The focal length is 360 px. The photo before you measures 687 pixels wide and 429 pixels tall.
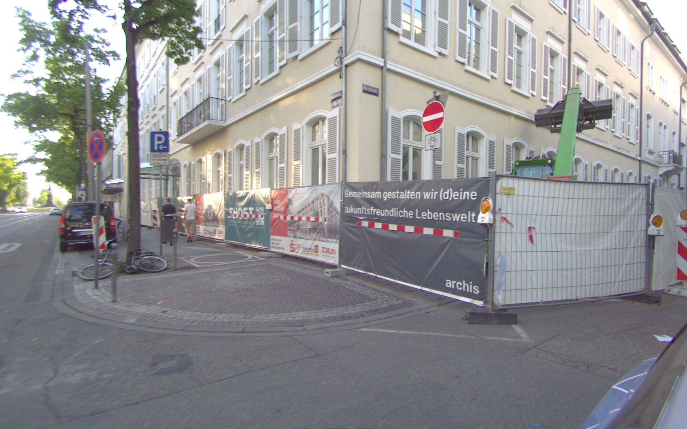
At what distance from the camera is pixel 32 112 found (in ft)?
66.4

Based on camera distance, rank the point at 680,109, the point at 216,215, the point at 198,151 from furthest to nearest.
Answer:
the point at 680,109
the point at 198,151
the point at 216,215

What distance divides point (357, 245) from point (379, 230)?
2.30 feet

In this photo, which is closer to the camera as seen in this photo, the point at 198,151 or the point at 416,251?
the point at 416,251

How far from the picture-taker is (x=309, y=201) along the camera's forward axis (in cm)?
889

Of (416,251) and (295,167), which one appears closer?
(416,251)

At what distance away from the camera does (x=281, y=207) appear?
10.0m

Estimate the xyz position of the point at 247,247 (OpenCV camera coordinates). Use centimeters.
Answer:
(-318, 126, 1241)

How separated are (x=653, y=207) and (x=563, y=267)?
2319 mm

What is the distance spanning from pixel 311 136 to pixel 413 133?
9.45ft

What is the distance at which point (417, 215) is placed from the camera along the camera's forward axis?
237 inches

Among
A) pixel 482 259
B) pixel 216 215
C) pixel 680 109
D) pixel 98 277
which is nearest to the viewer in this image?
pixel 482 259

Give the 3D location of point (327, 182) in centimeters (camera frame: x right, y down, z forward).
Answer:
(-30, -71, 923)

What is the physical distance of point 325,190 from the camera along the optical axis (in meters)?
8.30

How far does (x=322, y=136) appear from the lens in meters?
9.80

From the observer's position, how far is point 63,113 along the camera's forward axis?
22.3 metres

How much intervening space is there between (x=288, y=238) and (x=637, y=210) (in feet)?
24.5

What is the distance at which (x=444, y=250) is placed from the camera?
561cm

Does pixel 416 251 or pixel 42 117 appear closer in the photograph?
pixel 416 251

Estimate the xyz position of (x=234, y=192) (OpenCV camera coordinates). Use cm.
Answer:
(-373, -60, 1263)

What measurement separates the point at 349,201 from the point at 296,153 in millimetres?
3607

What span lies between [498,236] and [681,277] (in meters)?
4.86

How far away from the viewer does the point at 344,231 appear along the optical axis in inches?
301
